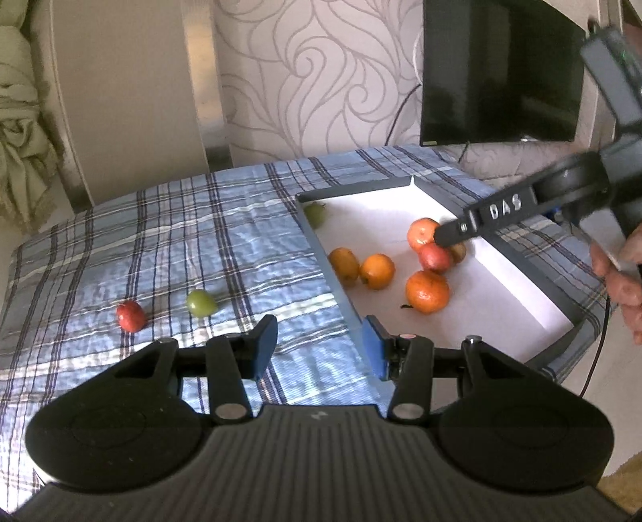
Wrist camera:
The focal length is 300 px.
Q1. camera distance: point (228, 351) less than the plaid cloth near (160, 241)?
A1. Yes.

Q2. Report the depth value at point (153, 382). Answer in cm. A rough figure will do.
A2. About 6 centimetres.

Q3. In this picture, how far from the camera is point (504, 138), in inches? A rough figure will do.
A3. About 30 inches.

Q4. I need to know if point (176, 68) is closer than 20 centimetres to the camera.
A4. No.

